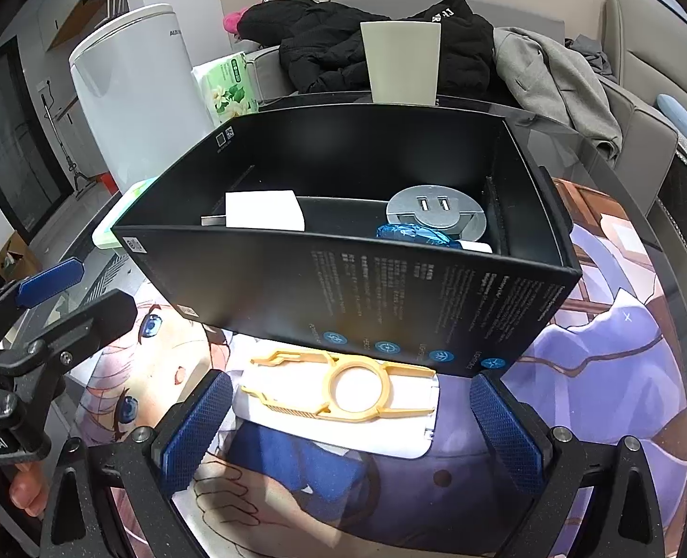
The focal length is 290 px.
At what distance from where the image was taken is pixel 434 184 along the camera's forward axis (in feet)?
0.565

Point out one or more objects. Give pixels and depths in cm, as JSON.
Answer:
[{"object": "box", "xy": [385, 291], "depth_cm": 8.2}]

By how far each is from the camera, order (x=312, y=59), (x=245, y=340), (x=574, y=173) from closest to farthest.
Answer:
1. (x=245, y=340)
2. (x=574, y=173)
3. (x=312, y=59)

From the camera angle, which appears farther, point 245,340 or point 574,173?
point 574,173

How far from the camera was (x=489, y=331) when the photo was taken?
83mm

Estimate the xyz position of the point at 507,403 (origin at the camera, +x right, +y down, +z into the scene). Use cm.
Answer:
(5.4, 4.0, 7.8)

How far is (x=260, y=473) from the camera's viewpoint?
0.097m

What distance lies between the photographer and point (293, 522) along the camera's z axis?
0.083 metres

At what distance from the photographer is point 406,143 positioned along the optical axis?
156 millimetres

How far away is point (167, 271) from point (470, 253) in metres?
0.119

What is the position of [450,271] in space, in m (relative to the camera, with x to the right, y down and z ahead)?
(0.026, -0.002, 0.068)

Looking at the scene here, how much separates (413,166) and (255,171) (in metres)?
0.113

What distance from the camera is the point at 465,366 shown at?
0.105 metres

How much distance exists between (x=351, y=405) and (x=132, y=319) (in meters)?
0.097

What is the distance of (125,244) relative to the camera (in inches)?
4.15

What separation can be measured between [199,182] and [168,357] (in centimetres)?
10.3

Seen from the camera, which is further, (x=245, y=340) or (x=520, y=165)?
(x=245, y=340)

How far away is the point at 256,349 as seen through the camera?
128 mm
